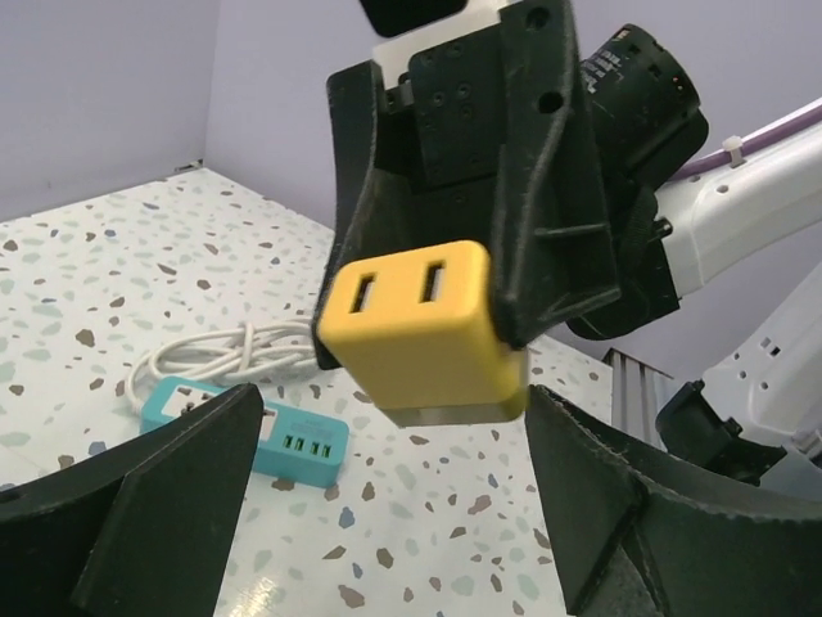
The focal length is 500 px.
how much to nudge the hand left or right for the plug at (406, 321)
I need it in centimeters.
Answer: Right: 0.5 centimetres.
